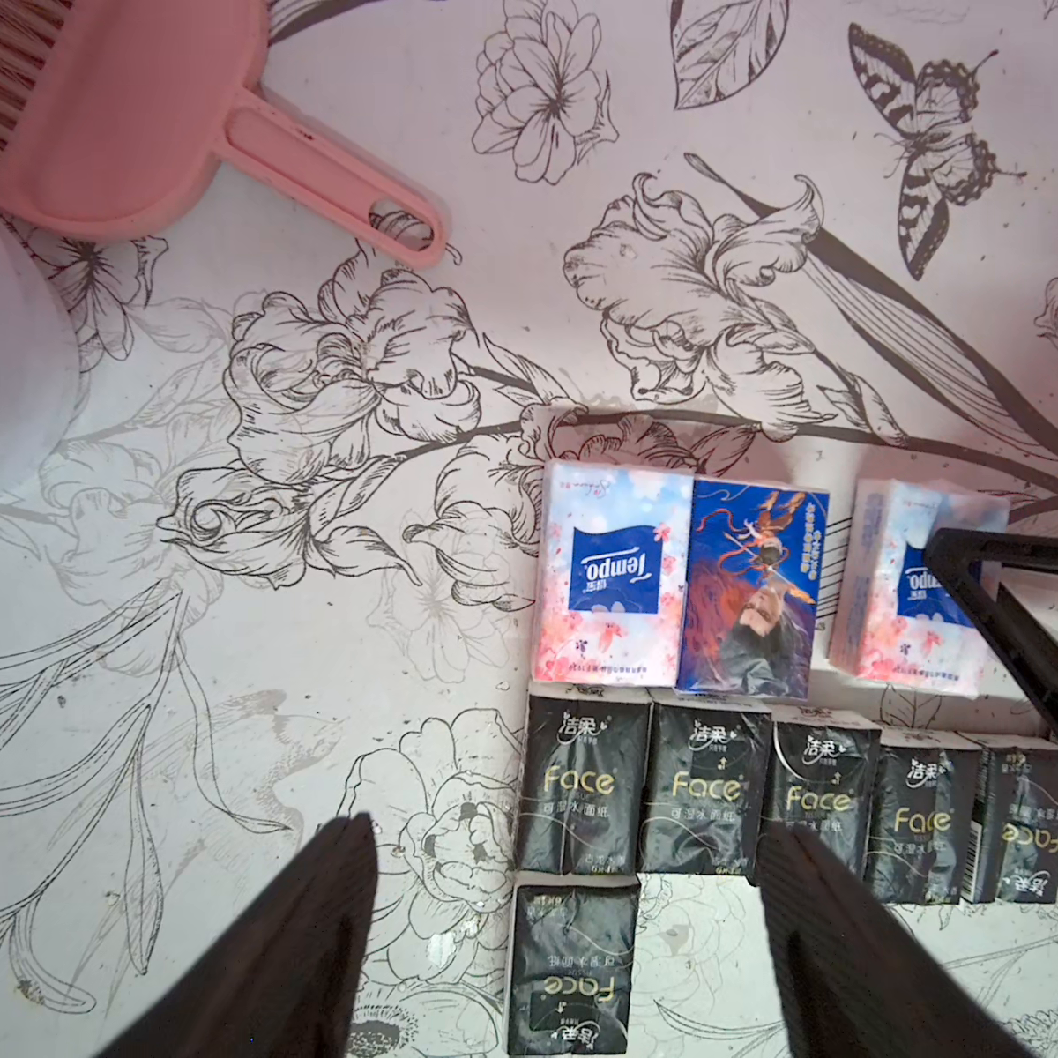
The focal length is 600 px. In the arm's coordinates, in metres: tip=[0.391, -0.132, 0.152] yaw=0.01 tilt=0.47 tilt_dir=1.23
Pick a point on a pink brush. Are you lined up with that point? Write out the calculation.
Pink brush: at (85, 108)
Going straight down, the gripper lands at: (514, 644)
Offset right in the picture ≈ -0.139 m
Offset up in the picture ≈ 0.175 m
Picture right, in the arm's axes = (cos(yaw), sin(yaw)) = (cos(0.01), sin(0.01)) = (1.000, 0.010)
Picture up, in the arm's axes = (-sin(yaw), cos(yaw)) = (-0.010, 1.000)
Move = offset right × picture right + offset up × picture up = -0.139 × (1.000, 0.010) + 0.175 × (-0.010, 1.000) = (-0.141, 0.174) m
Goal = tip + move = (0.391, -0.132) + (-0.141, 0.174) = (0.250, 0.042) m
Length of the move = √((-0.141)² + 0.174²) = 0.224 m
Lined up (within 0.02 m)? 0.224 ≥ 0.02, so no
